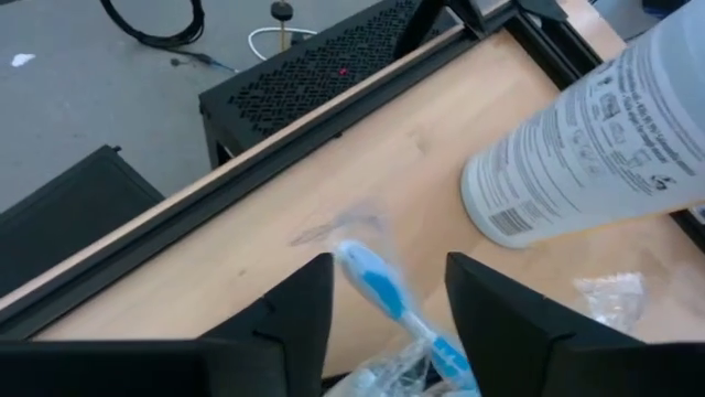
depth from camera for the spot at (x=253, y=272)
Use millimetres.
261 mm
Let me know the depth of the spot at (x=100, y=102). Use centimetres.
106.2 cm
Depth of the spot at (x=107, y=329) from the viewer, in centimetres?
22.4 cm
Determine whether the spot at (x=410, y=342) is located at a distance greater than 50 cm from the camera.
no
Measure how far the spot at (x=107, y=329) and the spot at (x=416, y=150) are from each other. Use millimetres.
276 mm
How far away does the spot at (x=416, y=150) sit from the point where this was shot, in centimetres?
33.8 cm
